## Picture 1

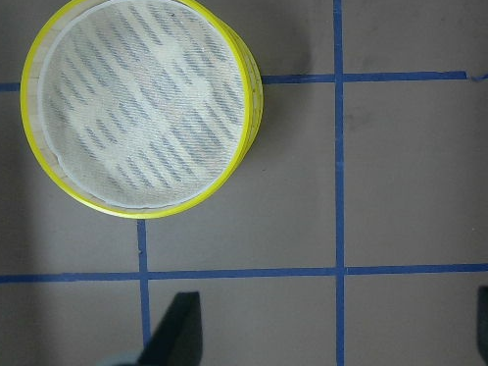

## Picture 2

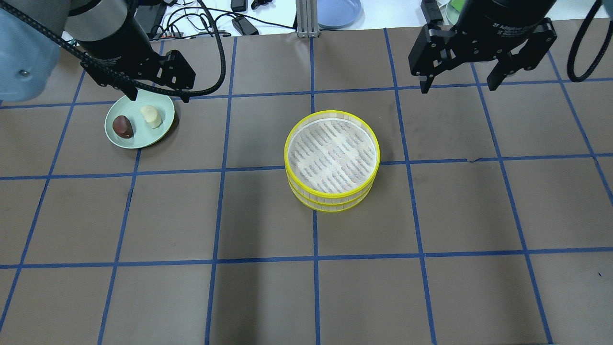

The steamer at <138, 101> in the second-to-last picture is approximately twenty-two centimetres in width.
